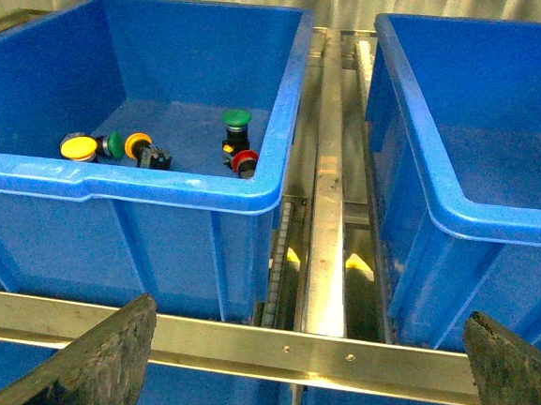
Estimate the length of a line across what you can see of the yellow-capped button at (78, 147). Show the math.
Actual span ≈ 4.6 cm
Edge pixels: (60, 147), (97, 147)
Span in pixels = 97 - 60 = 37 px
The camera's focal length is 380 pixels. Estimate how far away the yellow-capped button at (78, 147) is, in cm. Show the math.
Depth = focal length × actual span / span in pixels = 380 × 4.6 / 37 = 47.2 cm
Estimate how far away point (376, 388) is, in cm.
32.5
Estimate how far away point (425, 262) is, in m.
0.273
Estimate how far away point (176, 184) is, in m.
0.226
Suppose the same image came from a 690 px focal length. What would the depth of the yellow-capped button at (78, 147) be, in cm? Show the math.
Depth = focal length × actual span / span in pixels = 690 × 4.6 / 37 = 85.8 cm
